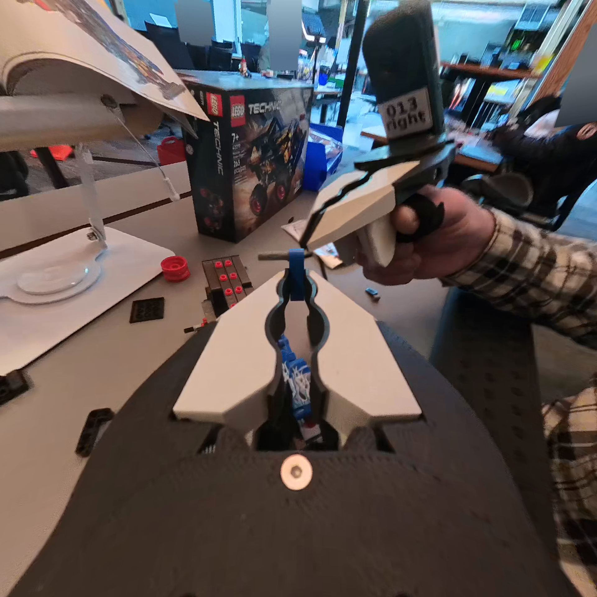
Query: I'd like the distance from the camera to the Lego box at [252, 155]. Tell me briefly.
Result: The Lego box at [252, 155] sits 0.351m from the camera.
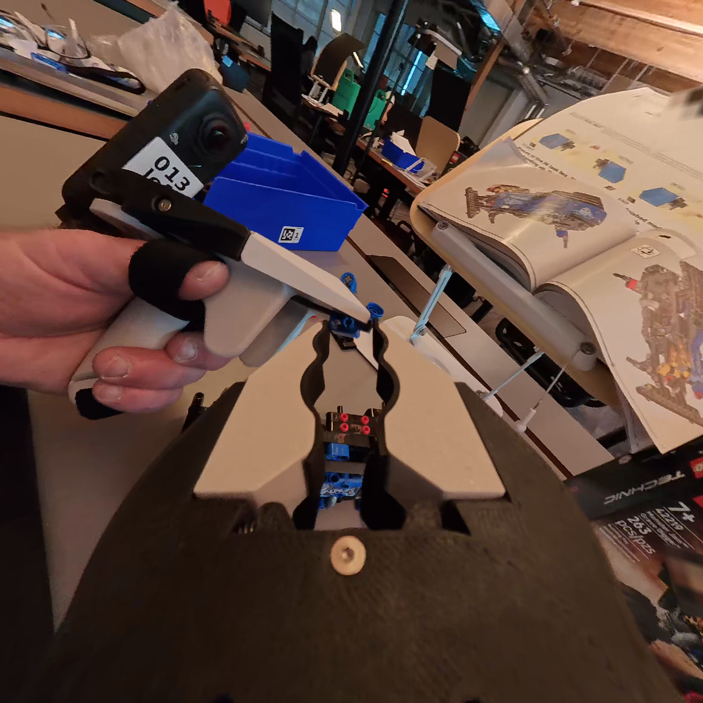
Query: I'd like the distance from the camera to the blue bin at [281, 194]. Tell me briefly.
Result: The blue bin at [281, 194] sits 0.406m from the camera.
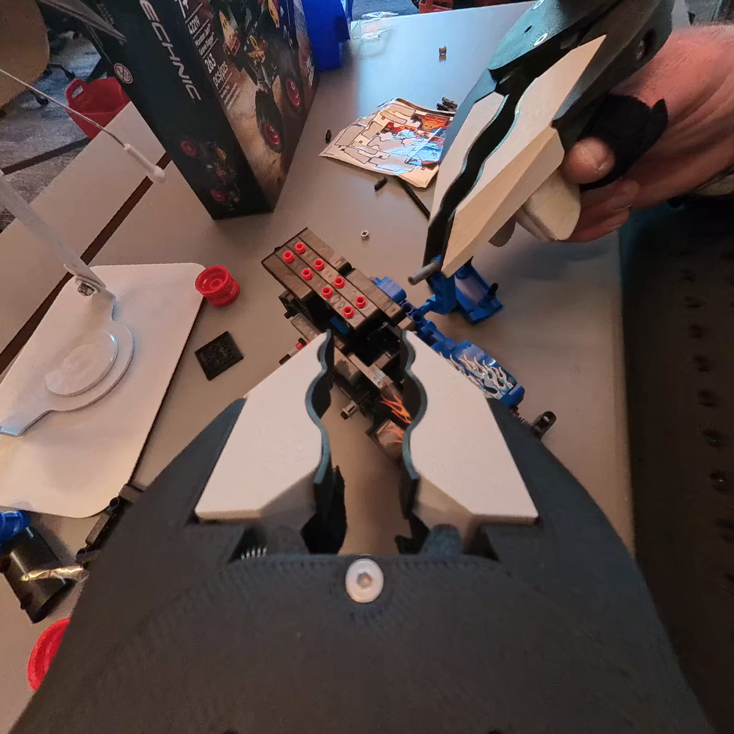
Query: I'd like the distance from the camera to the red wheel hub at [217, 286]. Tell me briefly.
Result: The red wheel hub at [217, 286] sits 0.270m from the camera.
